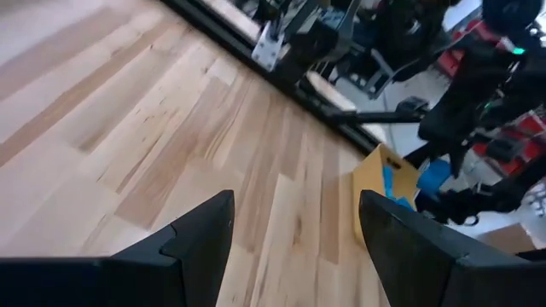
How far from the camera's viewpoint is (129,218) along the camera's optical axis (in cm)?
27.4

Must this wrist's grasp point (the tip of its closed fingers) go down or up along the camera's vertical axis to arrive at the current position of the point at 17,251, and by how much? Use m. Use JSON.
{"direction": "down", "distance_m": 0.056}

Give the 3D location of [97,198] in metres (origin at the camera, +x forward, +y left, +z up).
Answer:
(0.265, 0.172, -0.041)

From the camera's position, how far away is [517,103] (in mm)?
505

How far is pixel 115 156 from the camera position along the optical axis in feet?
0.98

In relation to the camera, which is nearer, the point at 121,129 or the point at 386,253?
the point at 386,253

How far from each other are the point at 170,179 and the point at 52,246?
12.4 cm

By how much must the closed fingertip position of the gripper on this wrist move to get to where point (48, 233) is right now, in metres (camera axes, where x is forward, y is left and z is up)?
(0.119, 0.200, -0.046)

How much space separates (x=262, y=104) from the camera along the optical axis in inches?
20.14

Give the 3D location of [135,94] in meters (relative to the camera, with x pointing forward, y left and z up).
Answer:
(0.354, 0.180, 0.079)

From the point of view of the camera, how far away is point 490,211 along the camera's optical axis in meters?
0.70

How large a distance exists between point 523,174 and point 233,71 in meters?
0.70

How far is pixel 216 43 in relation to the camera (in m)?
0.52

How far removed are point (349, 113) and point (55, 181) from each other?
51.2cm

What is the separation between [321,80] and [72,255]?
61.9cm

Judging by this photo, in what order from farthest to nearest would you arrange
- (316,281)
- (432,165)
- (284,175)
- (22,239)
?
(432,165)
(284,175)
(316,281)
(22,239)

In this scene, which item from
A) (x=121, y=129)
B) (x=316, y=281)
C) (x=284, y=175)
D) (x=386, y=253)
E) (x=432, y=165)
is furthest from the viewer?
(x=432, y=165)

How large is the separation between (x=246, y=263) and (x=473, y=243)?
291 millimetres

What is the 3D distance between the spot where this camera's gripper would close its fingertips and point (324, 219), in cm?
35.7

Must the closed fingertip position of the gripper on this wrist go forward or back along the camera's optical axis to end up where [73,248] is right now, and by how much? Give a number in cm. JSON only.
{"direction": "forward", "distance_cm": 12.5}

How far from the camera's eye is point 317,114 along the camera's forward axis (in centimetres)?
59.8

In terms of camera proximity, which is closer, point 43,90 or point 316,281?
point 43,90

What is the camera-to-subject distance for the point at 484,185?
703mm

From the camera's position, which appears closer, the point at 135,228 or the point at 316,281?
the point at 135,228

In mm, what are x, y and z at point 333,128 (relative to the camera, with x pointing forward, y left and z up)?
(618, -130, 61)

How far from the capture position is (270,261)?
1.137 feet

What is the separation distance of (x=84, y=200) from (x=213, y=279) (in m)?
0.24
